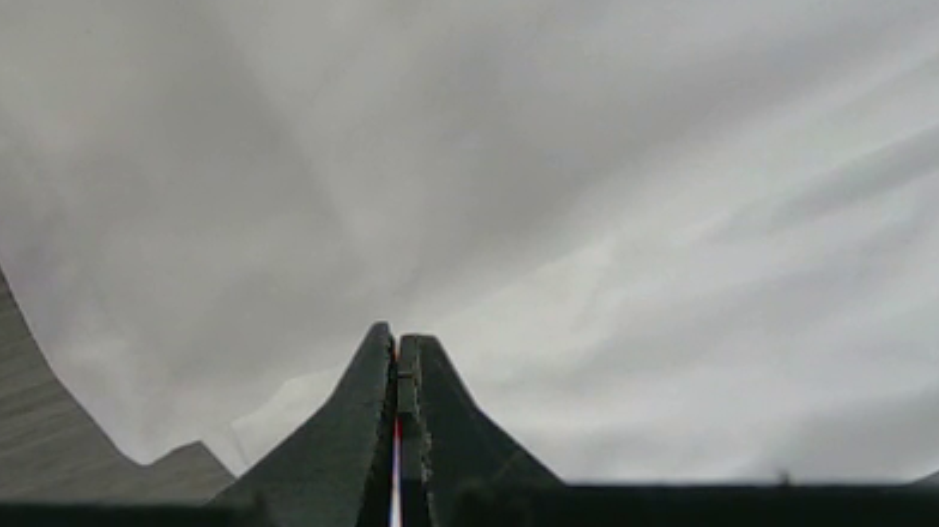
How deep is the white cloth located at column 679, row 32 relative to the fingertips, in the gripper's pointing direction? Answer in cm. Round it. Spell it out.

Five centimetres

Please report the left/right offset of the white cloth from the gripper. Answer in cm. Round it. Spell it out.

Right by five centimetres

